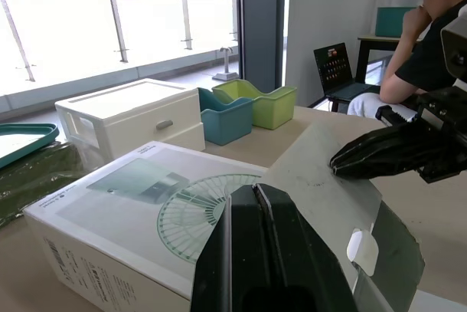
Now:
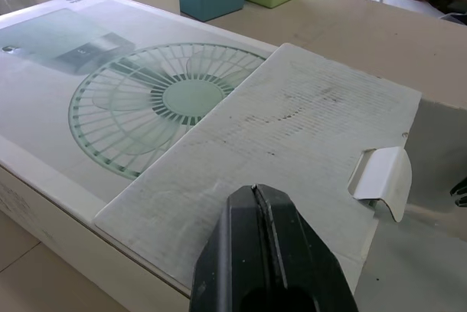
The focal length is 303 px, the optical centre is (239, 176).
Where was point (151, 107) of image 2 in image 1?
[207, 221]
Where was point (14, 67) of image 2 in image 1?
[117, 202]
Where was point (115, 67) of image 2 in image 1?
[179, 196]
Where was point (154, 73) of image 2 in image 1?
[204, 198]
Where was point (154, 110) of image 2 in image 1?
[209, 222]
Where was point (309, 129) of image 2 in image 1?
hidden
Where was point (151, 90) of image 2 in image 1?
[205, 210]
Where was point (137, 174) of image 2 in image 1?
hidden
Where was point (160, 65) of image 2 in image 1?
[207, 192]
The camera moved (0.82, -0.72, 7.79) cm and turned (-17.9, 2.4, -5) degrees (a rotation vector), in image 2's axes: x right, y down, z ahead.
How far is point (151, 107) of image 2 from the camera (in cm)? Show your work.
Same point in image 1: (207, 221)
Lens distortion: small
With the camera's turn undone = (207, 221) rotated by (17.9, -2.4, 5) degrees = (194, 122)
Disparity in x = 194 − 151 = 43 px
Pixels from centre = 194 − 239 = -45 px
Depth = (focal length × move right − pixels from centre × move ahead) / disparity = (303 × 0.82 − (-45) × 7.79) / 43 = (248.46 − (-350.55)) / 43 = 599.01 / 43 = 13.9 cm
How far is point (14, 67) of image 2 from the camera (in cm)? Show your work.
Same point in image 1: (117, 202)
Lens distortion: small
With the camera's turn undone = (117, 202) rotated by (17.9, -2.4, 5) degrees = (101, 94)
Disparity in x = 101 − 14 = 87 px
Pixels from centre = 101 − 239 = -138 px
Depth = (focal length × move right − pixels from centre × move ahead) / disparity = (303 × 0.82 − (-138) × 7.79) / 87 = (248.46 − (-1075.02)) / 87 = 1323.48 / 87 = 15.2 cm
